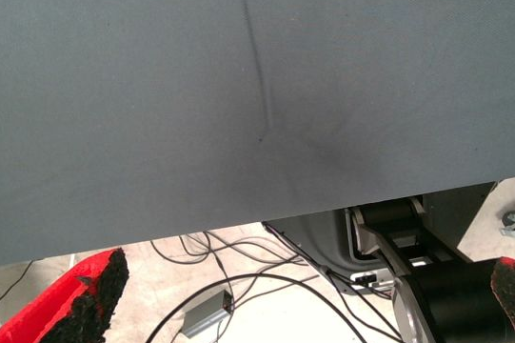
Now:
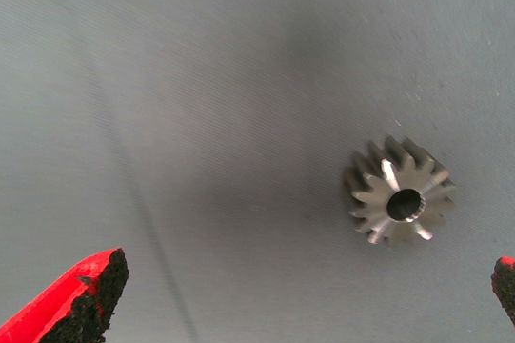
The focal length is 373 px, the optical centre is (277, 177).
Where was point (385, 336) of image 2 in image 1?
[425, 91]
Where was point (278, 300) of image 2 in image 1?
[336, 43]
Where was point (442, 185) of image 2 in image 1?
out of view
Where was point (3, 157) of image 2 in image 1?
out of view
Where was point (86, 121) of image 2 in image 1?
out of view
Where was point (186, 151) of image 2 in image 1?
out of view
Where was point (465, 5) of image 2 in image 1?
out of view
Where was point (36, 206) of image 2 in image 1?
out of view
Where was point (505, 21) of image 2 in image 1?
out of view
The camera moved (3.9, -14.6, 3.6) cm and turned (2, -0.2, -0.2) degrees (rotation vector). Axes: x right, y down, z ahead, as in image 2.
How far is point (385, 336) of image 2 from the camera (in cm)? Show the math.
Same point in image 1: (425, 91)
Lens distortion: small
With the camera's turn undone = (425, 91) rotated by (-2, 0.2, 0.2) degrees = (426, 105)
Shift in y = 105 - 336 = -231 px
Pixels from centre = 105 - 177 = -72 px
Depth = (focal length * move down - pixels from centre * move ahead) / shift = (373 * (-14.6) - (-72) * 3.6) / (-231) = (-5445.8 - (-259.2)) / (-231) = -5186.6 / (-231) = 22.5 cm
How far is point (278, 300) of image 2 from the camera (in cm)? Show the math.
Same point in image 1: (336, 43)
Lens distortion: small
With the camera's turn undone = (336, 43) rotated by (-2, 0.2, 0.2) degrees = (337, 58)
Shift in y = 58 - 300 = -242 px
Pixels from centre = 58 - 177 = -119 px
Depth = (focal length * move down - pixels from centre * move ahead) / shift = (373 * (-14.6) - (-119) * 3.6) / (-242) = (-5445.8 - (-428.4)) / (-242) = -5017.4 / (-242) = 20.7 cm
